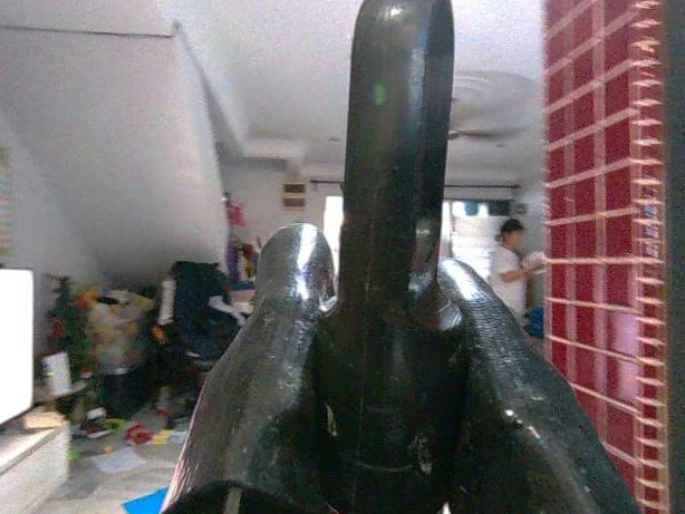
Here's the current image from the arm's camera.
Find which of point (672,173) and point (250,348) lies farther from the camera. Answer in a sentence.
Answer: It would be point (672,173).
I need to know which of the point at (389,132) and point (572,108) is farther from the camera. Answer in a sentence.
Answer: My answer is point (572,108).
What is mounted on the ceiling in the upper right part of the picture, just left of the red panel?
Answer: It is a ceiling fan.
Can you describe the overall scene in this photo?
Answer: Glossy black gripper parts fill the middle of the view, with a cluttered indoor room behind them. Items are scattered on the floor to the left under a sloping white surface, and someone in a white top stands near bright windows in the back. A red panel with a pale grid runs down the right side.
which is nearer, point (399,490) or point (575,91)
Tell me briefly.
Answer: Point (399,490), by the look of it.
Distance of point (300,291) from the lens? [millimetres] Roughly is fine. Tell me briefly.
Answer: Approximately 73 millimetres.
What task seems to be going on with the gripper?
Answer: No clear task; it isn't visibly handling anything
